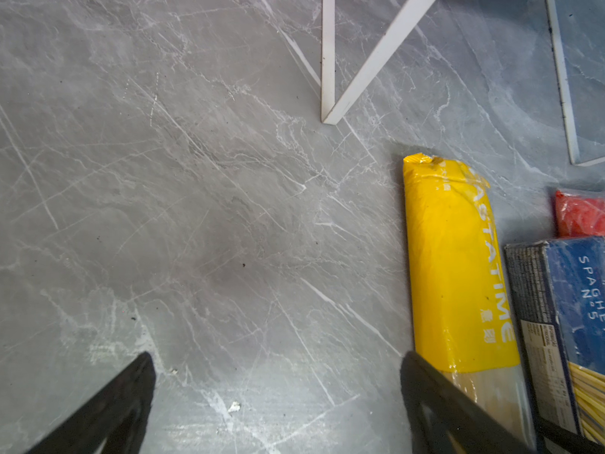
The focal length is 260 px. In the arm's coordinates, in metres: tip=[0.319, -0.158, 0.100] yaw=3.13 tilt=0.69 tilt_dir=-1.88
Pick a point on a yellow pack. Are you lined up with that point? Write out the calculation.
Yellow pack: at (463, 324)
Spot straight below the gripper: (247, 324)
Gap right in the image ≈ 0.153 m
Gap up in the image ≈ -0.002 m
Image right, in the arm's axes = (cos(yaw), sin(yaw)) = (cos(3.13), sin(3.13)) = (-1.000, 0.012)
Image up, in the arm's axes = (-sin(yaw), cos(yaw)) = (-0.012, -1.000)
Move = gap right × image right + gap up × image up = 0.153 × (-1.000, 0.012) + (-0.002) × (-0.012, -1.000) = (-0.153, 0.004) m
Goal = tip + move = (0.319, -0.158) + (-0.153, 0.004) = (0.166, -0.154) m
Distance to move = √((-0.153)² + 0.004²) = 0.153 m
Lined up (within 0.02 m)? 0.153 ≥ 0.02, so no
